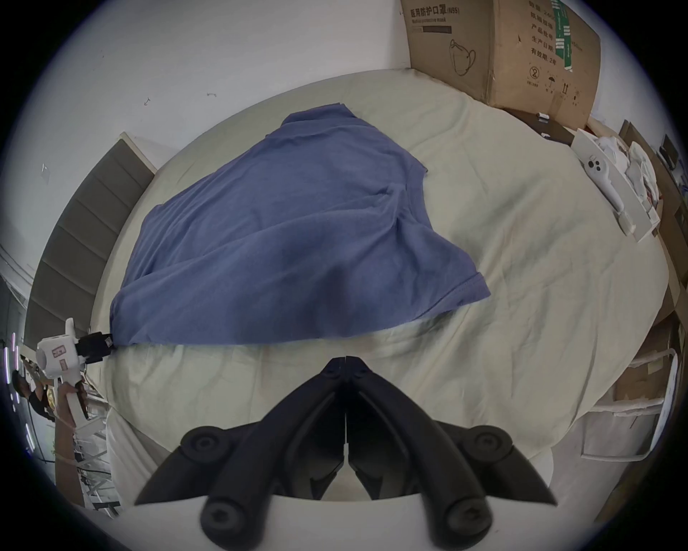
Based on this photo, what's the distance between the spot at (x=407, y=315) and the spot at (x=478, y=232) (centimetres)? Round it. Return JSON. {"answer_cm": 11}
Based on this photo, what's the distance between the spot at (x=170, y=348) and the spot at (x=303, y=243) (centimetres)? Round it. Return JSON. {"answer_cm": 23}
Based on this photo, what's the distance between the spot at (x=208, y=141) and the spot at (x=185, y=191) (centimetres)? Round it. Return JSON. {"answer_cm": 38}
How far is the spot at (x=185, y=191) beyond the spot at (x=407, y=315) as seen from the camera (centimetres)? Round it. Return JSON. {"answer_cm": 22}
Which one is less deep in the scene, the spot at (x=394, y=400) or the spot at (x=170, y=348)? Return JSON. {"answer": "spot at (x=394, y=400)"}
